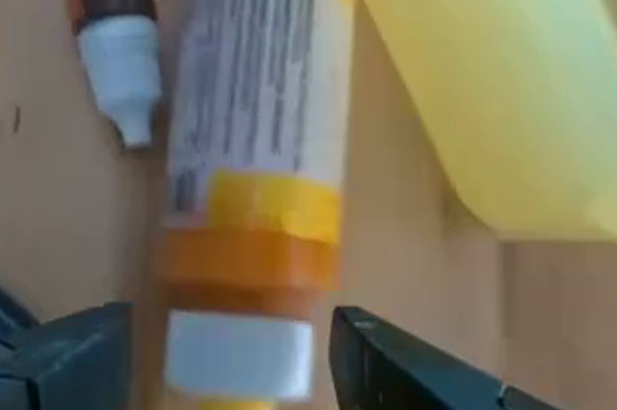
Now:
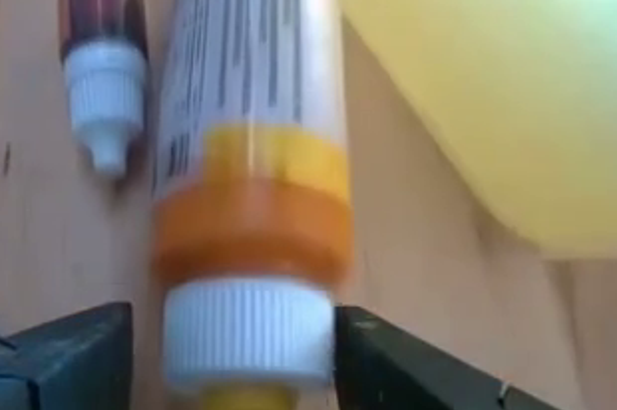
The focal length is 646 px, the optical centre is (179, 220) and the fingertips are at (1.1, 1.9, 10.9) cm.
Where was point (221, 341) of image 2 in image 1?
[218, 366]
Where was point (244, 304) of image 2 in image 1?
[238, 338]
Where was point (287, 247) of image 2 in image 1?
[280, 291]
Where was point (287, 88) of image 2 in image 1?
[290, 134]
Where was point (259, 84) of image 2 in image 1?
[264, 130]
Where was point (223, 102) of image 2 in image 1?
[229, 147]
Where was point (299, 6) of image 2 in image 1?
[310, 39]
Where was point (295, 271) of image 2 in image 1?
[285, 311]
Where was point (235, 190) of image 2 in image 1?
[235, 239]
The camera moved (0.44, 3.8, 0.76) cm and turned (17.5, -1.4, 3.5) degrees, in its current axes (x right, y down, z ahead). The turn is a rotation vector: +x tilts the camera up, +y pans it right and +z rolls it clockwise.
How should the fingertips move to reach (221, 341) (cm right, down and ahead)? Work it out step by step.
Match in image 1: (218, 366)
Lens distortion: small
Without the rotation = (218, 366) rotated by (-17.5, 1.4, -3.5) degrees = (257, 593)
Disparity in y = 593 − 341 = 252 px
Pixels from centre = 593 − 220 = 373 px
Depth = (focal length × move down − pixels from centre × move ahead) ÷ disparity = (646 × 3.8 − 373 × 0.76) ÷ 252 = (2454.8 − 283.48) ÷ 252 = 2171.32 ÷ 252 = 8.6 cm
Right of the camera = (x − centre x) × depth ÷ focal length = (221 − 179) × 8.6 ÷ 646 = 0.6 cm
Down from the camera = (y − centre y) × depth ÷ focal length = (341 − 220) × 8.6 ÷ 646 = 1.6 cm
From the fingertips = (right, down, depth) − fingertips = (0.6, 1.6, 8.6) − (1.1, 1.9, 10.9) = (-0.5, -0.3, -2.3) cm
Between the fingers? maybe
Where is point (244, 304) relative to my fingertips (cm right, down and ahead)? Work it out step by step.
Match in image 1: (238, 338)
Lens distortion: small
Without the rotation = (238, 338) rotated by (-17.5, 1.4, -3.5) degrees = (276, 557)
Disparity in y = 557 − 304 = 253 px
Pixels from centre = 557 − 220 = 337 px
Depth = (focal length × move down − pixels from centre × move ahead) ÷ disparity = (646 × 3.8 − 337 × 0.76) ÷ 253 = (2454.8 − 256.12) ÷ 253 = 2198.68 ÷ 253 = 8.7 cm
Right of the camera = (x − centre x) × depth ÷ focal length = (244 − 179) × 8.7 ÷ 646 = 0.9 cm
Down from the camera = (y − centre y) × depth ÷ focal length = (304 − 220) × 8.7 ÷ 646 = 1.1 cm
From the fingertips = (right, down, depth) − fingertips = (0.9, 1.1, 8.7) − (1.1, 1.9, 10.9) = (-0.2, -0.8, -2.2) cm
Between the fingers? maybe
